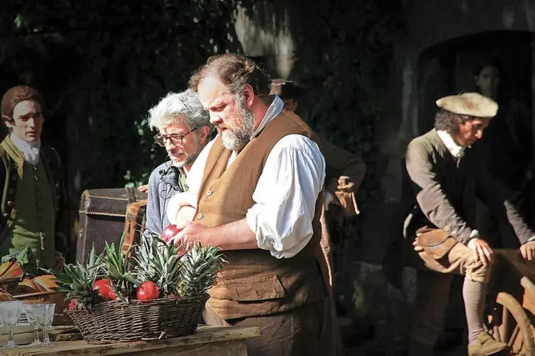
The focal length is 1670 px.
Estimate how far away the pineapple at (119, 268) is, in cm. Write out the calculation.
Edges: (108, 242), (128, 301)
Real span ≈ 19.2 cm
Apparent span = √((128 - 108)² + (301 - 242)²) = 62 px
Depth = focal length · real span / apparent span = 1670 · 19.2 / 62 = 517.2 cm
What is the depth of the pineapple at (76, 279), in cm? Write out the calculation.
Edges: (93, 248), (92, 305)
Real span ≈ 17.6 cm
Apparent span = √((93 - 92)² + (305 - 248)²) = 57 px
Depth = focal length · real span / apparent span = 1670 · 17.6 / 57 = 515.6 cm
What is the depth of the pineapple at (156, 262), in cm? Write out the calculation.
Edges: (161, 238), (161, 296)
Real span ≈ 18.2 cm
Apparent span = 296 - 238 = 58 px
Depth = focal length · real span / apparent span = 1670 · 18.2 / 58 = 524.0 cm
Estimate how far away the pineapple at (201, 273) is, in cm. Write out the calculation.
Edges: (199, 243), (199, 294)
Real span ≈ 16.2 cm
Apparent span = 294 - 243 = 51 px
Depth = focal length · real span / apparent span = 1670 · 16.2 / 51 = 530.5 cm
